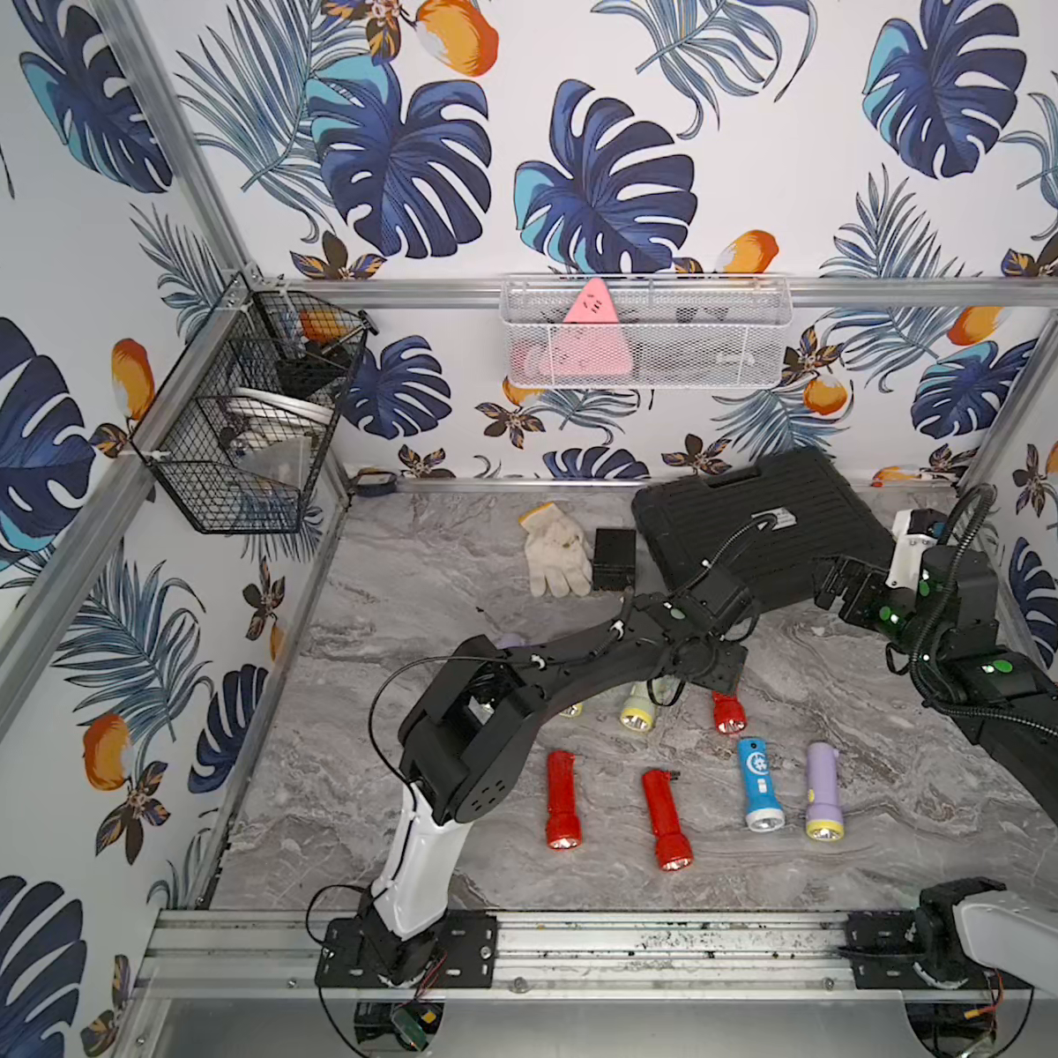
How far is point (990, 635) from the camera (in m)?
0.61
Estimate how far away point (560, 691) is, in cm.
54.7
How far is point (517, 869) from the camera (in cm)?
82.4
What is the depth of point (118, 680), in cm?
72.1
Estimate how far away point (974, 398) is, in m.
1.14
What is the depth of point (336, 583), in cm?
110.2
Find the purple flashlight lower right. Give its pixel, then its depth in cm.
(824, 823), 82.2 cm
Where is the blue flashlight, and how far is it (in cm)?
(764, 808), 83.5 cm
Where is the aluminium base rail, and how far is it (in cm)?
(591, 950), 77.3 cm
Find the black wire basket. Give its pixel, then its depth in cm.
(236, 440), 85.5 cm
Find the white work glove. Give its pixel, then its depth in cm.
(559, 558), 112.5 cm
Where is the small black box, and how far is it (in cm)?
(614, 566), 106.7 cm
